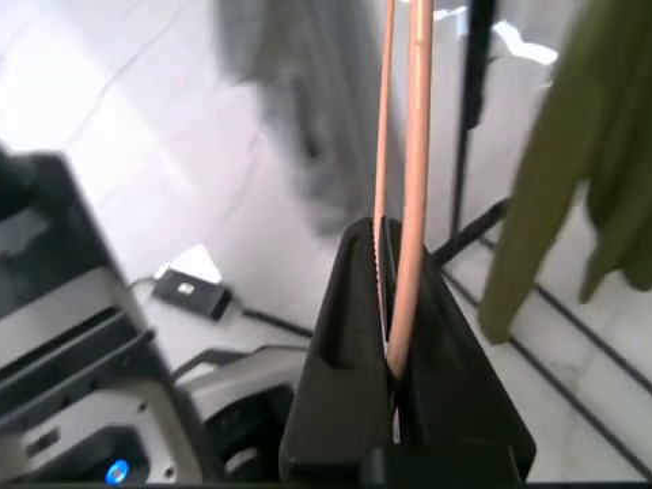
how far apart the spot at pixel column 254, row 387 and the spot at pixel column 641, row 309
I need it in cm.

91

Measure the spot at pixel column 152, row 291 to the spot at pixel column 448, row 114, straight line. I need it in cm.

105

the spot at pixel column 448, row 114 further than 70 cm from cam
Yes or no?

Yes

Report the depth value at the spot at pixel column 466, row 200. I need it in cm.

123

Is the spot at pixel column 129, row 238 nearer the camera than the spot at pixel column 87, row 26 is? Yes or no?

Yes

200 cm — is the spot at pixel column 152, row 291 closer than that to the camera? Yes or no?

Yes

